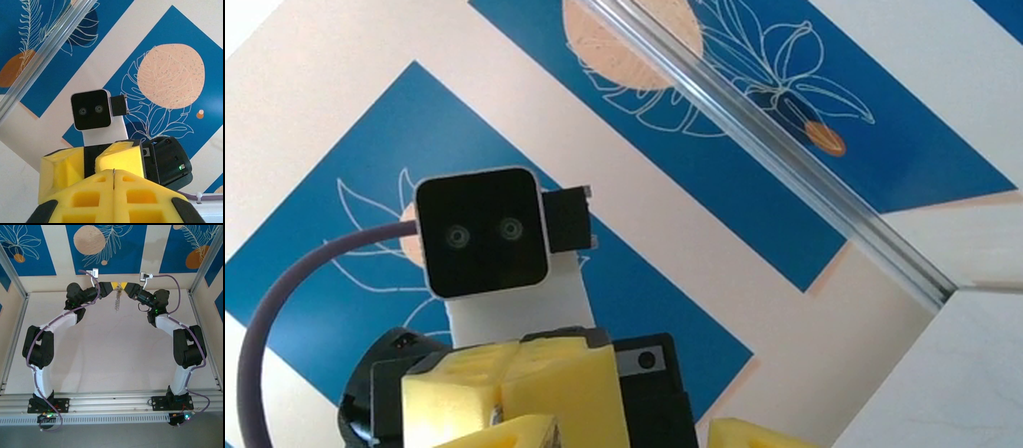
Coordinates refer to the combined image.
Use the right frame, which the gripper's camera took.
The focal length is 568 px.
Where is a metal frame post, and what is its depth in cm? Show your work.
Pixel: (744, 133)
Edge pixels: (694, 106), (721, 75)
Span in pixels = sqrt((721 - 694)^2 + (106 - 75)^2) = 41 px
Real span: about 5.4 cm
Distance from the camera = focal length * real span / span in pixels = 568 * 5.4 / 41 = 74.8 cm
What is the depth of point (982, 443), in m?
0.512
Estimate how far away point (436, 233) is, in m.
0.187
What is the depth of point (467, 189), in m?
0.189
